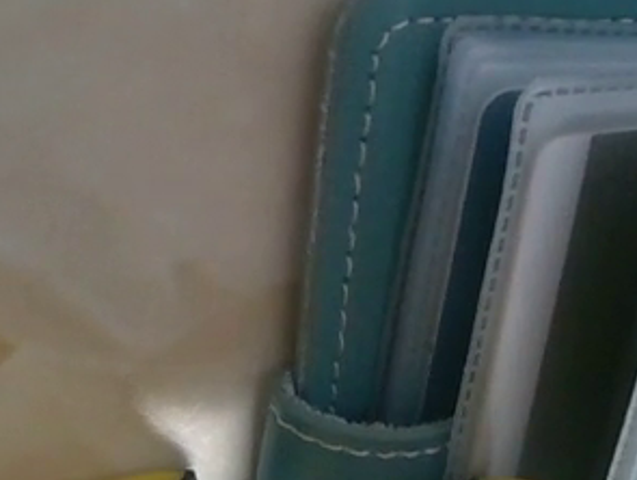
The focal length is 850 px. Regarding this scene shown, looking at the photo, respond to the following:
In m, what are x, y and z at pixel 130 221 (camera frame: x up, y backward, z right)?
(0.002, -0.077, -0.017)

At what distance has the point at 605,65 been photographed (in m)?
0.08

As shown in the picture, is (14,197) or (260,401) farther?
(260,401)

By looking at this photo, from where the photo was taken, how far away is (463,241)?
8.2 cm

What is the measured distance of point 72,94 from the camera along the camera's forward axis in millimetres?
70

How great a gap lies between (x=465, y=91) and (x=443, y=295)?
2.0 centimetres

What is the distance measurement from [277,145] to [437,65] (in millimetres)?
17

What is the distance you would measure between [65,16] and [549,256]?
0.05 m

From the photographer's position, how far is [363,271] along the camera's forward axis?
0.274ft

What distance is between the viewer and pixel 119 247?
0.255 feet

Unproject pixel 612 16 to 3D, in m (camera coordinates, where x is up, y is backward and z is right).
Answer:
(0.023, -0.087, 0.031)

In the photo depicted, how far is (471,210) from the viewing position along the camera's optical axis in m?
0.08

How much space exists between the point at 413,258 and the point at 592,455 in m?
0.03

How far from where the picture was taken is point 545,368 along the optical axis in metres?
0.09

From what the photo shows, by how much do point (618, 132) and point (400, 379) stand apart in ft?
0.11

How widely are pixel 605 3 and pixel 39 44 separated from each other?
0.06 metres

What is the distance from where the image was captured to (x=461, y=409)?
0.09 metres

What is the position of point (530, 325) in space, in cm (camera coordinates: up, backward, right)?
(-0.8, -8.5, 2.1)

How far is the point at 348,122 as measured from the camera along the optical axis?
78 mm
